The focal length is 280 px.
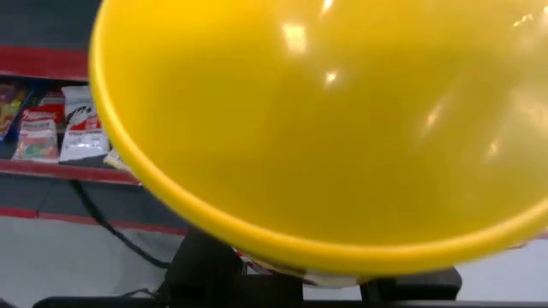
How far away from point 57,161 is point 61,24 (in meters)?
0.50

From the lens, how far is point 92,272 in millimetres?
1059

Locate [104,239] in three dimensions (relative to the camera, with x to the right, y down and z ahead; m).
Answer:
(-0.669, 0.344, 1.121)

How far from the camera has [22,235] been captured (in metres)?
1.13

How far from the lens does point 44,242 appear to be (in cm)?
112.1

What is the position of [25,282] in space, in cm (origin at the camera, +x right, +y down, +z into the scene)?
(-92.1, 48.0, 105.0)

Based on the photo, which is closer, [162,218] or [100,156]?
[100,156]

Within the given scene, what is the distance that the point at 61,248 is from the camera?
1109 mm

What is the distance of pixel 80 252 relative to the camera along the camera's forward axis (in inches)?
43.25

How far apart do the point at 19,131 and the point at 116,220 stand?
1.515ft

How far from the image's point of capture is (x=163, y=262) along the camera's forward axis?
3.601 ft

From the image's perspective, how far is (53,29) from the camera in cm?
39.9

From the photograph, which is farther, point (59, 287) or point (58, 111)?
point (59, 287)

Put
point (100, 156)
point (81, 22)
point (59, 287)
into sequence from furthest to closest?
point (59, 287), point (100, 156), point (81, 22)

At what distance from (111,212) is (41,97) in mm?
486

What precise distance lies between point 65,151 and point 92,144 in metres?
0.08

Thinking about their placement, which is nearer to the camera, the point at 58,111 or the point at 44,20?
the point at 44,20

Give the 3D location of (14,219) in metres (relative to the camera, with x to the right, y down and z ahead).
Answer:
(-1.059, 0.269, 1.158)

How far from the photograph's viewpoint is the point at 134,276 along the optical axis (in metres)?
1.06

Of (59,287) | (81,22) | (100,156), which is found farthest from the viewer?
(59,287)

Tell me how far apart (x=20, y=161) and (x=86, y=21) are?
0.59 m

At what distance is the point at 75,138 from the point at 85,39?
1.613 ft

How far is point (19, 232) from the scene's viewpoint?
44.77 inches
